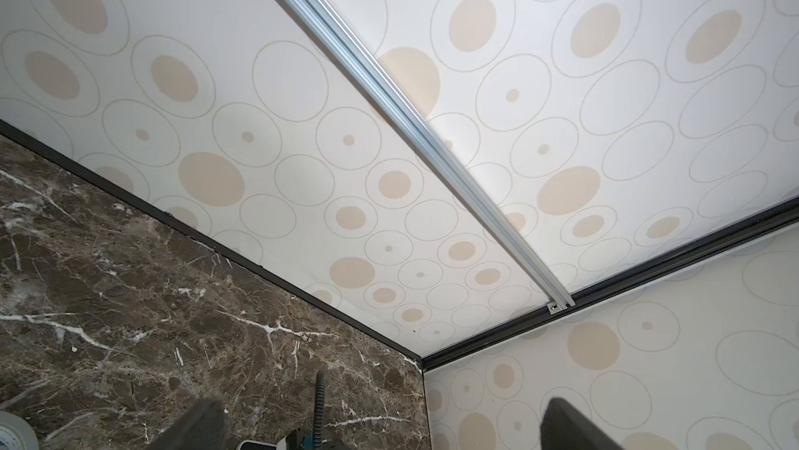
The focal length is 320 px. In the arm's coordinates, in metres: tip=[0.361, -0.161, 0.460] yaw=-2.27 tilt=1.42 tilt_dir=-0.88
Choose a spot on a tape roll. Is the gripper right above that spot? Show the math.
Tape roll: pixel (18, 429)
Going straight down, the gripper lands: below the picture
Error right in the picture: about -0.056 m
Error up in the picture: about 0.079 m
Picture right, in the arm's axes = (cos(yaw), sin(yaw)) = (cos(-2.27), sin(-2.27)) = (-0.644, -0.765)
Picture up, in the arm's axes = (-sin(yaw), cos(yaw)) = (0.765, -0.644)
Move = error right * picture right + error up * picture up = -0.056 * (-0.644, -0.765) + 0.079 * (0.765, -0.644) = (0.096, -0.008) m
Goal = tip + move = (0.361, -0.161) + (0.096, -0.008) = (0.457, -0.169) m
Length of the move = sqrt(0.096^2 + (-0.008)^2) = 0.096 m
Lined up (within 0.02 m)? 0.096 >= 0.02, so no
